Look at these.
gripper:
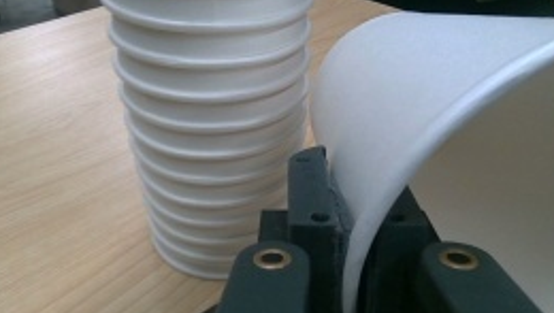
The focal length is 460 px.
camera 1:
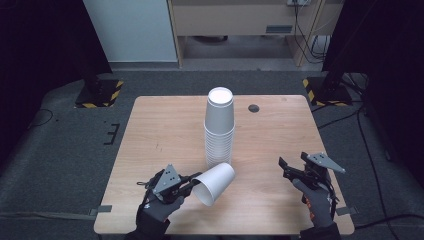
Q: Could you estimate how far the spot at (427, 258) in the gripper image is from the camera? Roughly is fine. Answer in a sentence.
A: The spot at (427, 258) in the gripper image sits 72 mm from the camera.
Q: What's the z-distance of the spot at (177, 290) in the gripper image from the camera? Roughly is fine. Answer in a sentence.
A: The spot at (177, 290) in the gripper image sits 243 mm from the camera.
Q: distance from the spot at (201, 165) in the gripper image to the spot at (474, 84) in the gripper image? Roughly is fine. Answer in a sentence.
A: Measured point to point, the spot at (201, 165) in the gripper image and the spot at (474, 84) in the gripper image are 148 mm apart.
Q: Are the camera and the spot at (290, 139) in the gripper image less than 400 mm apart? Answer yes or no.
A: Yes
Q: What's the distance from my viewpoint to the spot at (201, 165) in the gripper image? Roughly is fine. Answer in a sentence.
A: The scene depth at the spot at (201, 165) in the gripper image is 203 mm.
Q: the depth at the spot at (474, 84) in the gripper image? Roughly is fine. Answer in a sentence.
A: From where the picture was taken, the spot at (474, 84) in the gripper image is about 70 mm away.
